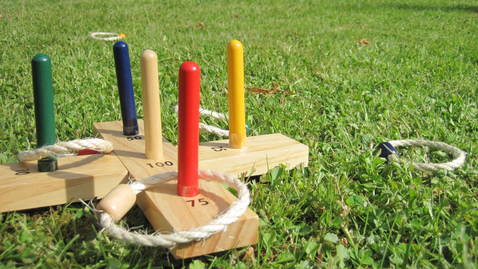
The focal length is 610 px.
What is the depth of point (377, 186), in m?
0.802
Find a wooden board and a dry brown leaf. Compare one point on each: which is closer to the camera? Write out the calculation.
Wooden board: pixel (175, 204), depth: about 66.3 cm
Dry brown leaf: pixel (263, 89), depth: about 121.8 cm
Compare the depths: 66.3 < 121.8
Closer to the camera: wooden board
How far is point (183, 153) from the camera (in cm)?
65.1
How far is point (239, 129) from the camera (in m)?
0.834
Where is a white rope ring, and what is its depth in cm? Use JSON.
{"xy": [190, 232], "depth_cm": 60.5}
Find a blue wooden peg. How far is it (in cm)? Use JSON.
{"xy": [125, 88], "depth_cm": 82.5}
